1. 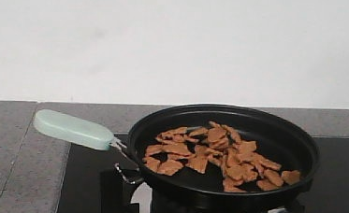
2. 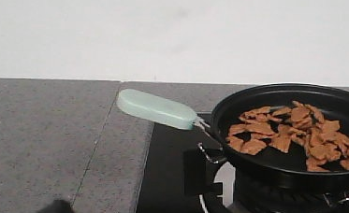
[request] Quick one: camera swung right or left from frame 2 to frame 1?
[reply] Right.
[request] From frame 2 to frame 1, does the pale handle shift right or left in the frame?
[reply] Left.
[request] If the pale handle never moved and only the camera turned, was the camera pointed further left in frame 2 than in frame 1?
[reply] Yes.
